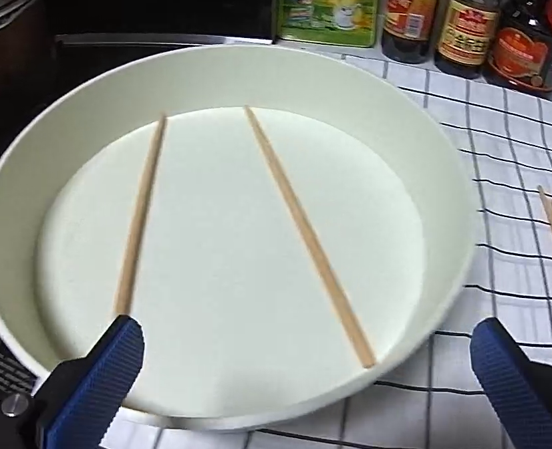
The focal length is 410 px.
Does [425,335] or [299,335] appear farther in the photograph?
[299,335]

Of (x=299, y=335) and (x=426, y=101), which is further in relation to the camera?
(x=426, y=101)

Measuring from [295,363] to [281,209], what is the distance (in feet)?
0.348

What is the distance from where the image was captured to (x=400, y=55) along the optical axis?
467mm

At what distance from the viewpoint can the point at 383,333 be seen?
0.213 metres

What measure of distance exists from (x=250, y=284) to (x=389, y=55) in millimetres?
384

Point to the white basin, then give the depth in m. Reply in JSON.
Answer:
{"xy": [450, 185], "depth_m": 0.227}

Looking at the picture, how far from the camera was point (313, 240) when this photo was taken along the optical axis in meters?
0.251

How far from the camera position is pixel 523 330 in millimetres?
233

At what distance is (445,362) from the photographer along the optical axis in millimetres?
221

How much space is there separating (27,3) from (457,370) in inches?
15.71

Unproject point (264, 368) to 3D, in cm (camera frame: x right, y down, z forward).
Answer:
(-0.6, 7.3, 20.0)

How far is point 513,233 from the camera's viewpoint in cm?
28.9

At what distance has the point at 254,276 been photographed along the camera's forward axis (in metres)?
0.236

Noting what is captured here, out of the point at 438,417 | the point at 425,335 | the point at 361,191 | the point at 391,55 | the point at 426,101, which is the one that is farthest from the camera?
the point at 391,55

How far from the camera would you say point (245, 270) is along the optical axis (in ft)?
0.786

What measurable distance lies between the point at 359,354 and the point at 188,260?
11.3 cm

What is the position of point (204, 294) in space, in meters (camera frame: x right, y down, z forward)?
(-0.040, 0.040, 0.228)
